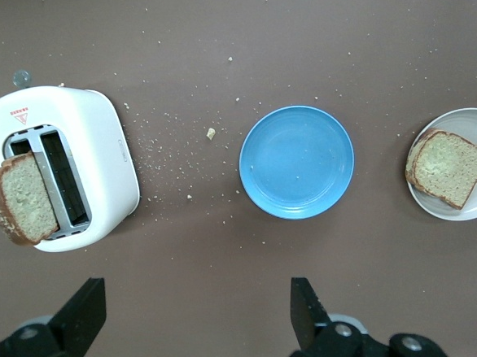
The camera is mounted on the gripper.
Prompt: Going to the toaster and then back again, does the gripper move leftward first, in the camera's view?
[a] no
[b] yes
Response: b

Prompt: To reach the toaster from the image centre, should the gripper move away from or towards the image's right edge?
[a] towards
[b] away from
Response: b

